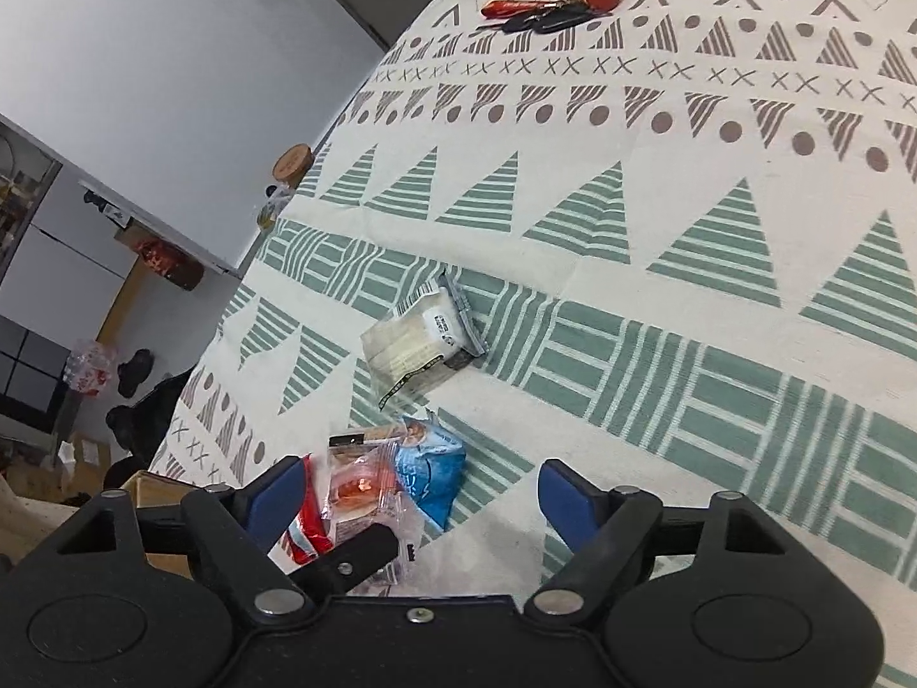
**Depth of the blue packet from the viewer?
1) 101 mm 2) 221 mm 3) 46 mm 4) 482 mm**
2) 221 mm

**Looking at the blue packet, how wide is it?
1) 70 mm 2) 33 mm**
2) 33 mm

